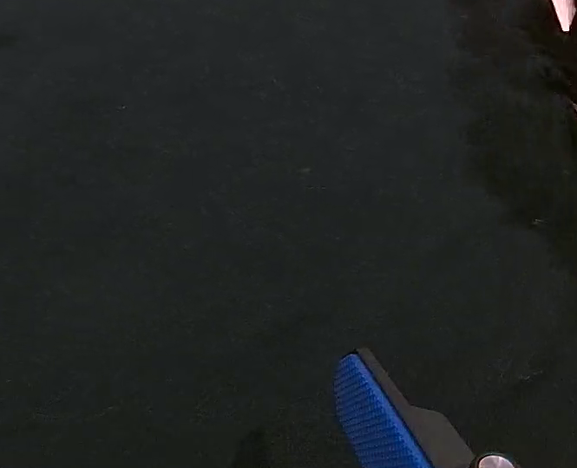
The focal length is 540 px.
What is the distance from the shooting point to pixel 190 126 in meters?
0.205

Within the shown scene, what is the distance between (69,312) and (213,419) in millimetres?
56

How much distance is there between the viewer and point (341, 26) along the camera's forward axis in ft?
0.852

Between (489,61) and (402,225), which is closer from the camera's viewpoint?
(402,225)

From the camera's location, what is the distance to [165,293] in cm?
17.0

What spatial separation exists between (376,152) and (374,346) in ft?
0.269

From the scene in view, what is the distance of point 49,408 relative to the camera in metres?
0.143

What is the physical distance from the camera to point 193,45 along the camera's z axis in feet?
0.751

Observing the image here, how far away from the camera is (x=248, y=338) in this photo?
0.560ft

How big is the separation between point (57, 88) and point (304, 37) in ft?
0.390

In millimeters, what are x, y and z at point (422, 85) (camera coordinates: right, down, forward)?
(68, -71, 252)

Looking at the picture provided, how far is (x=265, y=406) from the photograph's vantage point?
0.532 ft

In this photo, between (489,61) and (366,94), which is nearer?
(366,94)

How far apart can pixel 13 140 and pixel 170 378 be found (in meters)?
0.108

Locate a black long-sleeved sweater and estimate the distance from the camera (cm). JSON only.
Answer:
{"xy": [208, 152], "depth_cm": 20.1}

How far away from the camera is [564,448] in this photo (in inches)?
7.25

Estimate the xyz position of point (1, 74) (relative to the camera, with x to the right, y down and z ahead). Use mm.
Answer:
(-118, -68, 196)

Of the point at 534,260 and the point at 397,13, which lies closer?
the point at 534,260
